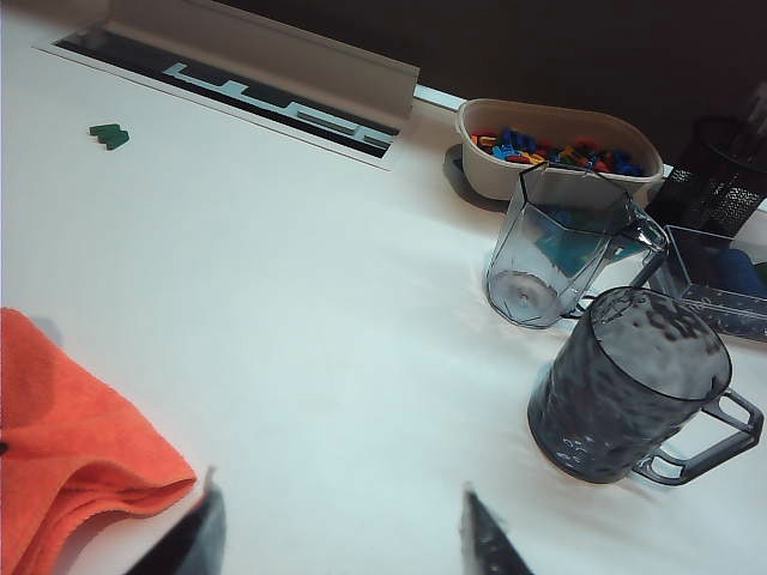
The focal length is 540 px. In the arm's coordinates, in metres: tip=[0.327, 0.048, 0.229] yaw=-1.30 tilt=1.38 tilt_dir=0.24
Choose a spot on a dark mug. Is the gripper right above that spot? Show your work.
Dark mug: at (642, 364)
Going straight down, the gripper lands: below the picture
Offset right in the picture ≈ 0.193 m
Offset up in the picture ≈ 0.178 m
Picture right, in the arm's axes = (cos(yaw), sin(yaw)) = (cos(-1.30), sin(-1.30)) = (0.267, -0.964)
Picture up, in the arm's axes = (-sin(yaw), cos(yaw)) = (0.964, 0.267)
Move = offset right × picture right + offset up × picture up = 0.193 × (0.267, -0.964) + 0.178 × (0.964, 0.267) = (0.223, -0.139) m
Target = tip + move = (0.327, 0.048) + (0.223, -0.139) = (0.550, -0.091) m
Distance to move = √(0.223² + (-0.139)²) = 0.263 m
Lined up (within 0.02 m)? 0.263 ≥ 0.02, so no
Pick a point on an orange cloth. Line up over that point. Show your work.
Orange cloth: at (84, 455)
Going straight down, the gripper lands: below the picture
Offset right in the picture ≈ -0.116 m
Offset up in the picture ≈ 0.094 m
Picture right, in the arm's axes = (cos(yaw), sin(yaw)) = (cos(-1.30), sin(-1.30)) = (0.267, -0.964)
Picture up, in the arm's axes = (-sin(yaw), cos(yaw)) = (0.964, 0.267)
Move = offset right × picture right + offset up × picture up = -0.116 × (0.267, -0.964) + 0.094 × (0.964, 0.267) = (0.060, 0.137) m
Target = tip + move = (0.327, 0.048) + (0.060, 0.137) = (0.387, 0.185) m
Distance to move = √(0.060² + 0.137²) = 0.150 m
Lined up before moving (within 0.02 m)? 0.150 ≥ 0.02, so no
